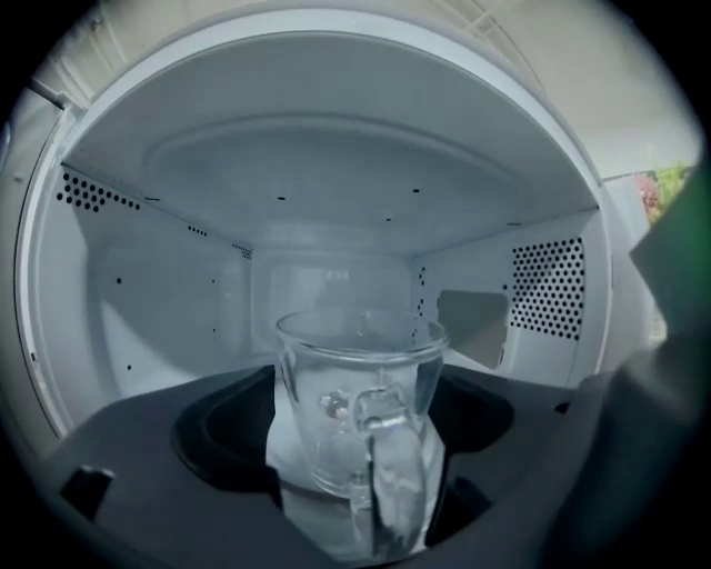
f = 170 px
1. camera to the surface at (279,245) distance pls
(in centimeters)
23.4
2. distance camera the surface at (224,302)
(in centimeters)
20.0
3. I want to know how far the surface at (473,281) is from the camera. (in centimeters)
16.2
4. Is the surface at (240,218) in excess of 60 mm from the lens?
Yep.
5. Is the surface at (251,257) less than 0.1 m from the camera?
Nope.
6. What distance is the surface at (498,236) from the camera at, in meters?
0.125
